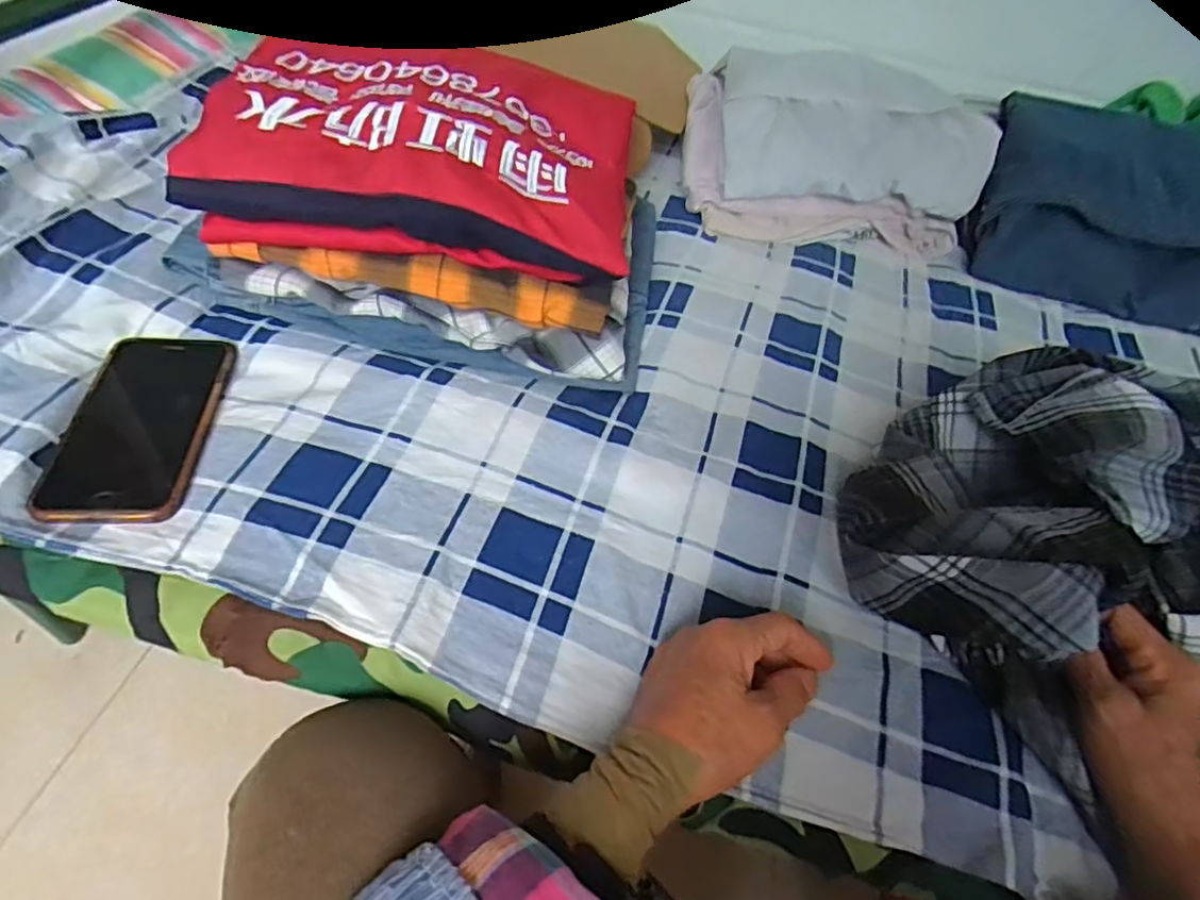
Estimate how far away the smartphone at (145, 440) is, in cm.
43.6
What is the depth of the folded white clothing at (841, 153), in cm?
71.7
